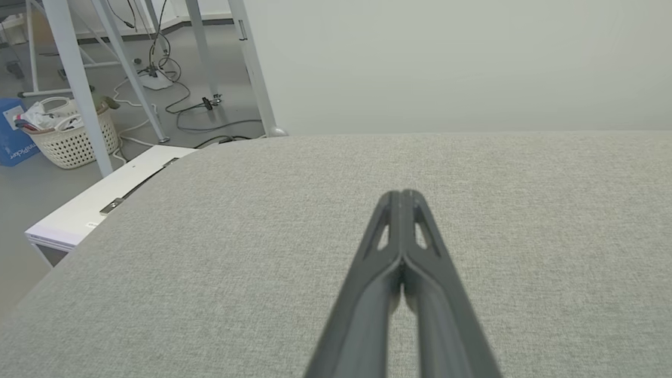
The white basket @ (66, 136) has a depth from the camera of 127.9 centimeters.
The direct distance between the point at (551, 309) and the white basket @ (66, 136) works out to 147.8 centimeters.
Between the point at (627, 30) and the point at (43, 102), the more distant from the lens is the point at (43, 102).
In the comparison between the point at (223, 47) and the point at (239, 105), the closer to the camera is the point at (239, 105).
